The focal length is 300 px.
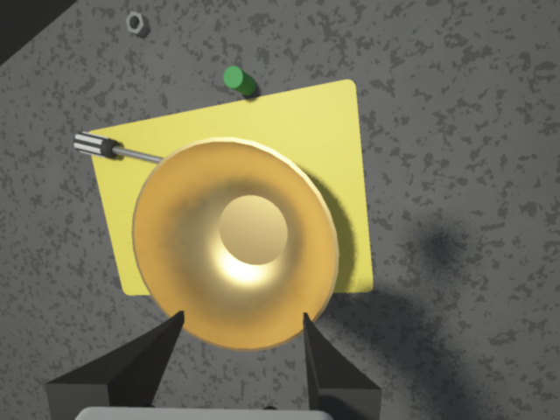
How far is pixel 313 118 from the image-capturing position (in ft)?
0.953

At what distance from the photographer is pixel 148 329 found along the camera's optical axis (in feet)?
1.304

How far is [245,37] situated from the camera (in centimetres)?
29.4

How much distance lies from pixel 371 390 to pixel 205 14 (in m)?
0.344

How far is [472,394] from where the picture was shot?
30.5cm

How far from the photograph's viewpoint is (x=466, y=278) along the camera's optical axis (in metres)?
0.285

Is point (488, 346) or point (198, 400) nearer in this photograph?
point (488, 346)

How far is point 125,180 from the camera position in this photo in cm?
35.9

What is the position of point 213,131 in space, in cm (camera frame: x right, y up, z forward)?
(-7.2, 8.4, 31.9)

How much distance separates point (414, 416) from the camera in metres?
0.326

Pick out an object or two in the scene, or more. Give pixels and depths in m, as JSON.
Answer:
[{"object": "screwdriver", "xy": [108, 148], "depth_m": 0.332}, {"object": "cylinder", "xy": [239, 80], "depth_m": 0.268}, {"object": "bowl", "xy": [234, 243], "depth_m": 0.334}, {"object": "nut", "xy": [133, 22], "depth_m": 0.316}]

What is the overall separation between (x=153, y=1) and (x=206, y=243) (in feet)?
0.858

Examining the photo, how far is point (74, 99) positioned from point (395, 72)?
0.361 metres

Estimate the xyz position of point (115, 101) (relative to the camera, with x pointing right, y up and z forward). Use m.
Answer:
(-0.190, 0.125, 0.344)

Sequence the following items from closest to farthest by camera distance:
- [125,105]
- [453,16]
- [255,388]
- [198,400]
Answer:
[453,16] < [125,105] < [255,388] < [198,400]

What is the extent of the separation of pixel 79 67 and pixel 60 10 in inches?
52.02

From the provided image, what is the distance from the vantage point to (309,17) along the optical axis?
0.907 feet

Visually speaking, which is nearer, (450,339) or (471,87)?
(471,87)
